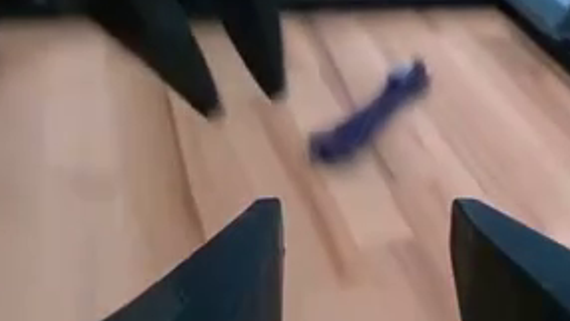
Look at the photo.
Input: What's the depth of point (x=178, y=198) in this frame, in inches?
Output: 16.9 inches
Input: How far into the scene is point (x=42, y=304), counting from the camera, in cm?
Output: 35.9 centimetres
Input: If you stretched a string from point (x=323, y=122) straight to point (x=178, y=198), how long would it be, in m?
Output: 0.140 metres
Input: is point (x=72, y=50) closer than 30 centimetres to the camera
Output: No
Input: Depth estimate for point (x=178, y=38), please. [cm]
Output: 24.5 centimetres
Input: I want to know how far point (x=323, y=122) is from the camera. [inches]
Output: 20.1 inches
